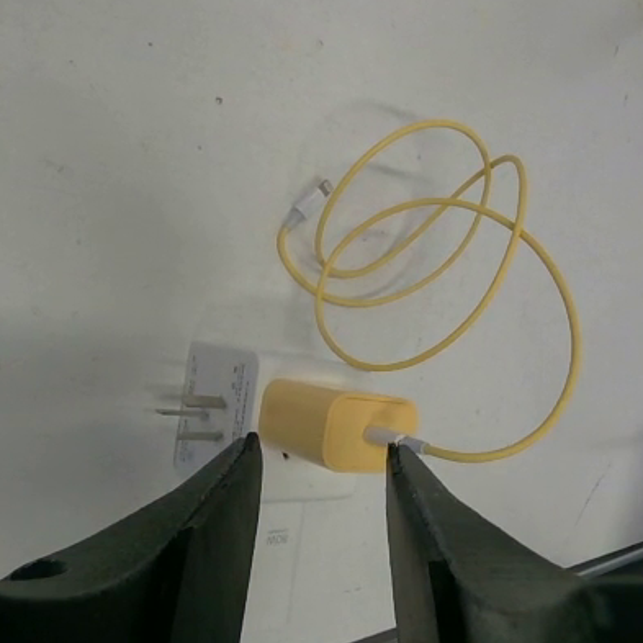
- How far ahead along the tool axis is the yellow connector at 314,422 from the TCP (centimetres)? A rough figure will do.
- 5 cm
- Determine whether the gripper is lined up with the yellow connector at 314,422 to a tolerance of 2.1 cm.
- no
